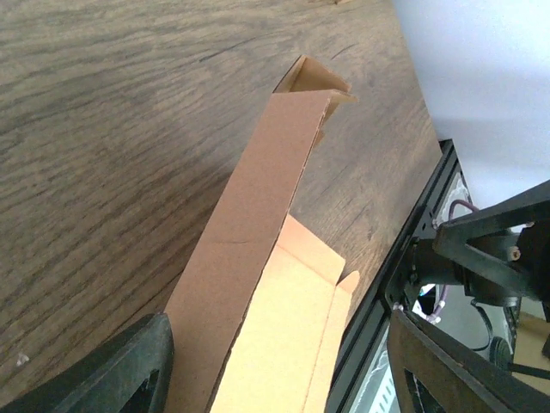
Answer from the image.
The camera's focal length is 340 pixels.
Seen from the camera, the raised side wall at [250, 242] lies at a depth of 11.5 cm.
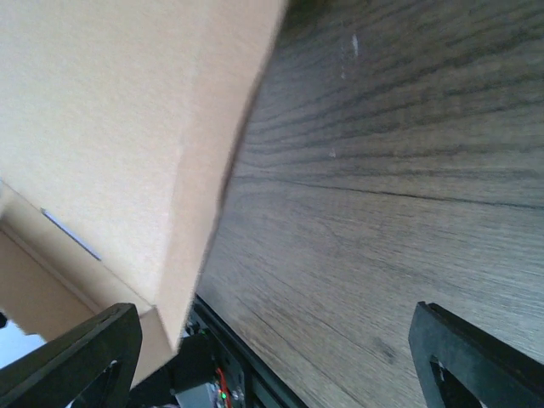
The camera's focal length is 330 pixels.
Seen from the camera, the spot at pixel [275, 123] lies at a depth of 26.9 cm.
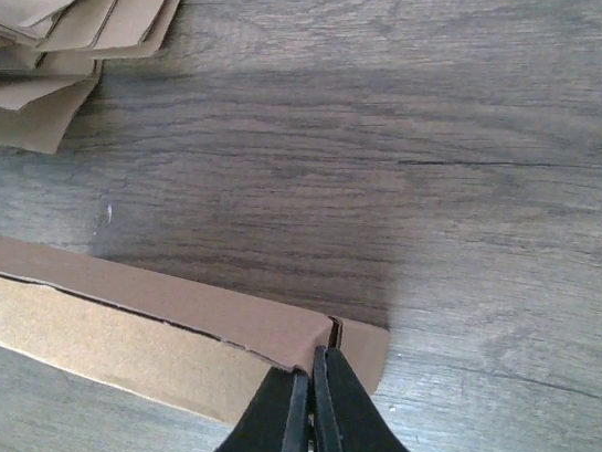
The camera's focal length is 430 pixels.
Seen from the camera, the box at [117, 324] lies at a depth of 10.9 cm.
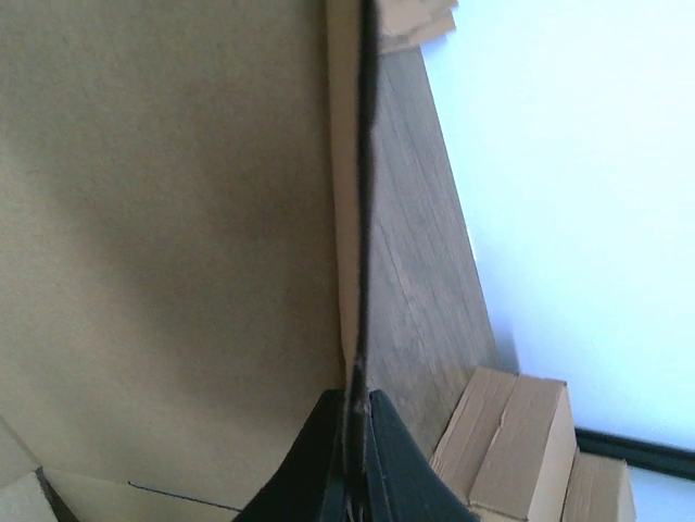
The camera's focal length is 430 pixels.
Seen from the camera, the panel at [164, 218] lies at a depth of 9.0 cm.
